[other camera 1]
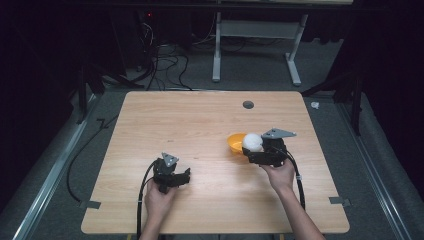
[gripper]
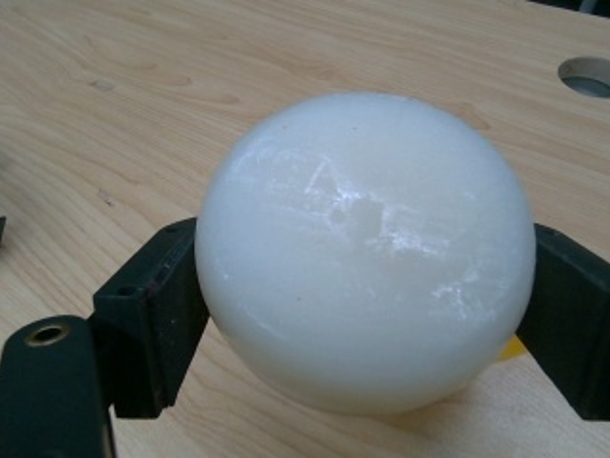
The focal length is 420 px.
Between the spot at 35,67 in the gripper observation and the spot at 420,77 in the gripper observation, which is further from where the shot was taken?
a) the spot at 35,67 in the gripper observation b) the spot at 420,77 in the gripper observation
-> a
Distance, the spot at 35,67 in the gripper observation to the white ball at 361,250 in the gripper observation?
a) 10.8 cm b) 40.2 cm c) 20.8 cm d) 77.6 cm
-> b
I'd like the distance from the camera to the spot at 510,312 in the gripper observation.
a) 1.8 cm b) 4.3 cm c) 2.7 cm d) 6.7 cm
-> d
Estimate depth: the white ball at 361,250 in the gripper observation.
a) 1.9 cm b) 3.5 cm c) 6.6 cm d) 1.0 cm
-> c
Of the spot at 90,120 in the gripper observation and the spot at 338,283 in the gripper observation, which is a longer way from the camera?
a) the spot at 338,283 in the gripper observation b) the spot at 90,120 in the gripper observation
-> b
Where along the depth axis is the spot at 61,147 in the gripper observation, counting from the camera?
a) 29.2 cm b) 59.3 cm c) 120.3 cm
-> a
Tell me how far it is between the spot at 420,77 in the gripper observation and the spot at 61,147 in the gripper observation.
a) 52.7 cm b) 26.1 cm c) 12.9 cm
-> b
